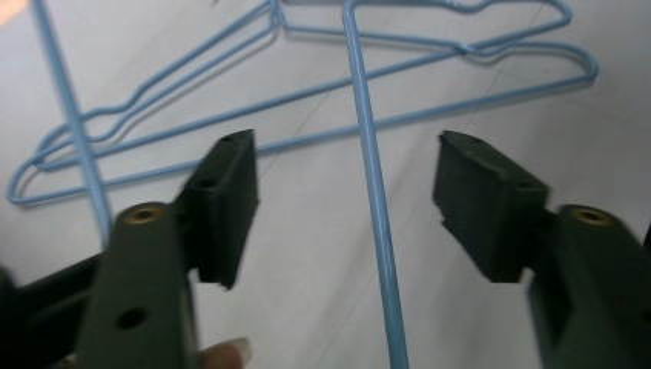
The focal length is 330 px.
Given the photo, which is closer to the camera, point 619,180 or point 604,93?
point 619,180

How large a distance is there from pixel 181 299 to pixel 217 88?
0.711 ft

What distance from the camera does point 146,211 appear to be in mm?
79

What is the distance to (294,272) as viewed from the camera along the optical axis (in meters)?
0.188

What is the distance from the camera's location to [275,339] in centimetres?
17.5

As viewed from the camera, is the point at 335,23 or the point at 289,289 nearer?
the point at 289,289

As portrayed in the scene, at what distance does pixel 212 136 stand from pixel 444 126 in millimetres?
156

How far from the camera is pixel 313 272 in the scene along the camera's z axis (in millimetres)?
187

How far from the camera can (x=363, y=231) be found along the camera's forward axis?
0.635 ft

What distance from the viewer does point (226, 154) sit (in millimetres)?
93

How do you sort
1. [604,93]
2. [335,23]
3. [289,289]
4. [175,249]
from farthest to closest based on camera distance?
[335,23]
[604,93]
[289,289]
[175,249]

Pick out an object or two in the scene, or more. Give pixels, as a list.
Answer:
- hanger bar (376, 223)

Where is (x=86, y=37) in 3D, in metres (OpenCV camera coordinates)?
(-0.205, -0.126, 0.283)

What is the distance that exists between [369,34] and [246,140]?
189mm

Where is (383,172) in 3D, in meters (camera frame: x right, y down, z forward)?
(0.036, -0.007, 0.207)

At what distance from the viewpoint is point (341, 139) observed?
21.9 centimetres

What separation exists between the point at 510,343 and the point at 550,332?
0.116 m

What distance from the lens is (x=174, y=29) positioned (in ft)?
0.907
